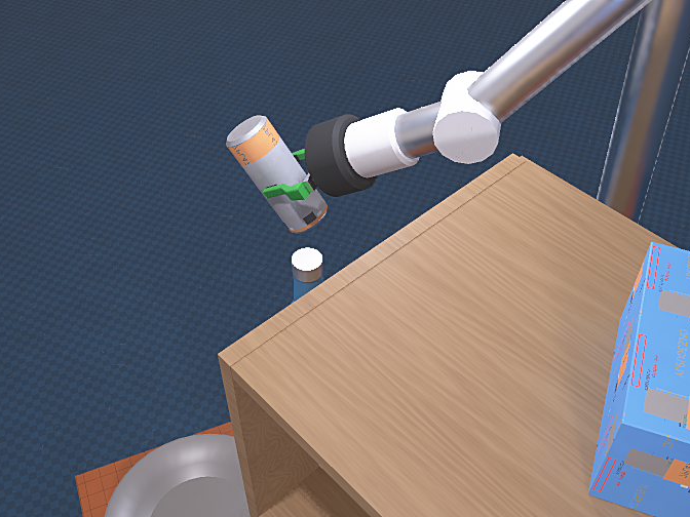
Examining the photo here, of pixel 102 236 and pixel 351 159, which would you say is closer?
pixel 351 159

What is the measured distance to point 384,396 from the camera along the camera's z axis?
0.487m

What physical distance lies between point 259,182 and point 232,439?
312 mm

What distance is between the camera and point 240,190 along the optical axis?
220.1 centimetres

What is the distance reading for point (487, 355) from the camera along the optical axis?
20.00 inches

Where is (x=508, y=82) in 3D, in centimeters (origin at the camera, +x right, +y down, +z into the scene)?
(14.2, -15.3, 68.4)

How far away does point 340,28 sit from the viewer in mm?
2791

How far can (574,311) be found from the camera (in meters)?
0.533

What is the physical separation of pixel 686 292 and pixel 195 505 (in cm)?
64.3

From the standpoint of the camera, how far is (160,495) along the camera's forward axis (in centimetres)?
91.0

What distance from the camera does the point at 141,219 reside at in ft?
6.962

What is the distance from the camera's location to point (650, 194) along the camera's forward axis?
218.5 centimetres

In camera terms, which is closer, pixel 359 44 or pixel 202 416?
pixel 202 416

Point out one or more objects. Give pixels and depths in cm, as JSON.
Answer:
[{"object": "can", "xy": [274, 170], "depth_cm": 85.1}, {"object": "box", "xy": [682, 387], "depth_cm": 40.0}]

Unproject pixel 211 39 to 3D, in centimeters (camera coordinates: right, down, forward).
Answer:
(-46.6, -76.2, 274.1)

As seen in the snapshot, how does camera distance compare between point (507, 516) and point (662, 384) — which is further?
point (507, 516)

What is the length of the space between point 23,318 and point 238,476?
116.4cm

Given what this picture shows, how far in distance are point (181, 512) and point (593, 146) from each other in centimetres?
181.6
